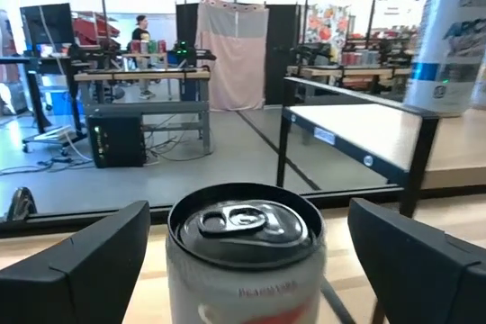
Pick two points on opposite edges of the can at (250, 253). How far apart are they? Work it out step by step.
Real size ≈ 5.4 cm
Edges: (166, 253), (325, 253)
Size in the image = 325 - 166 = 159 px
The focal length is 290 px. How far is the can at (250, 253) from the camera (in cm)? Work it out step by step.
Distance from the camera = focal length · real size / size in the image = 290 · 5.4 / 159 = 9.8 cm
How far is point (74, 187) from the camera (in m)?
2.475
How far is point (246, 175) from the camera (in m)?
2.708
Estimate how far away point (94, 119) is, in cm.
270.5
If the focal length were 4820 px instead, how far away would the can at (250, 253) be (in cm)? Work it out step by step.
Distance from the camera = focal length · real size / size in the image = 4820 · 5.4 / 159 = 163.7 cm
